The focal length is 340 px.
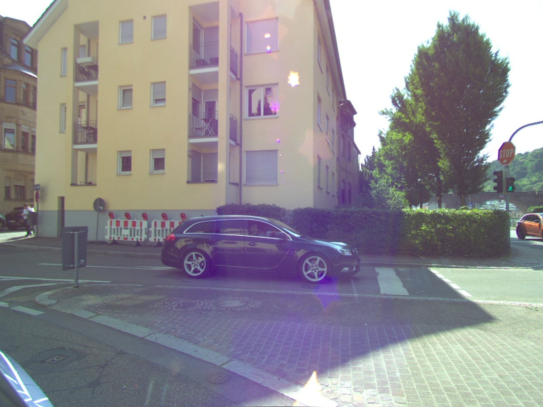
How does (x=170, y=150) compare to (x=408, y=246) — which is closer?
(x=408, y=246)

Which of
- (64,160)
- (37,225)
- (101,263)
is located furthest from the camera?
(37,225)

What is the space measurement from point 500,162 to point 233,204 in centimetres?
1065

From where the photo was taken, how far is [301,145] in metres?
13.9

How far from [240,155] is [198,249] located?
294 inches

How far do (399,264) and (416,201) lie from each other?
70.7ft

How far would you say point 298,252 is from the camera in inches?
284

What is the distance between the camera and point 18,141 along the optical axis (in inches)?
1003

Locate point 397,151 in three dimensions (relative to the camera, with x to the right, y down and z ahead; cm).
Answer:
(823, -329, 2179)

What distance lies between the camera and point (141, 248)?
1360cm

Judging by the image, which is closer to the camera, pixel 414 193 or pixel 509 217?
pixel 509 217

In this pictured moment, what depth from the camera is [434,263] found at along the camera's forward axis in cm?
1002

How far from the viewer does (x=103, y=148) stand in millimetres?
14945

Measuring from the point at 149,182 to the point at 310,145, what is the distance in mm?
6820

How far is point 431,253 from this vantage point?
37.1 ft

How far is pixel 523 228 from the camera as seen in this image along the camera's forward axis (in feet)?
59.7

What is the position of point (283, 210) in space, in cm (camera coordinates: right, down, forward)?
(45, 25, 1263)

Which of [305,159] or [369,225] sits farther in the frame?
[305,159]

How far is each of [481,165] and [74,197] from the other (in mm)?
18205

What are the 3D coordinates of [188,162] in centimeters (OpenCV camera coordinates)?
(-339, -164, 1393)

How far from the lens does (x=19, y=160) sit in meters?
25.5

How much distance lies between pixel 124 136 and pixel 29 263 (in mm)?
6453

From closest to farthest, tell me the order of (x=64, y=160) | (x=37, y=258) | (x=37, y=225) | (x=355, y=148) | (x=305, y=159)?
(x=37, y=258) → (x=305, y=159) → (x=64, y=160) → (x=37, y=225) → (x=355, y=148)
